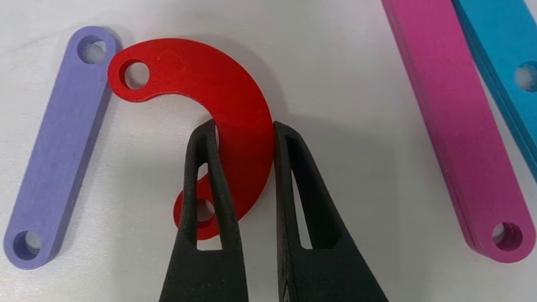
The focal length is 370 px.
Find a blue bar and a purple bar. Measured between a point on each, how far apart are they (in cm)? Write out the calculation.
Blue bar: pixel (520, 77), depth ≈ 12.0 cm
Purple bar: pixel (60, 145), depth ≈ 12.7 cm
Difference in the image plane ≈ 15.7 cm
Depth difference = 12.7 - 12.0 = 0.7 cm
Straight-line distance = sqrt(difference in the image plane^2 + depth difference^2) = sqrt(15.7^2 + 0.7^2) = 15.7 cm
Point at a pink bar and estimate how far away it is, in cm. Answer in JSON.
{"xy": [446, 100], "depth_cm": 11.9}
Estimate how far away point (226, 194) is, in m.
0.094
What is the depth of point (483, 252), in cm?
11.7
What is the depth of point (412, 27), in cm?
12.0
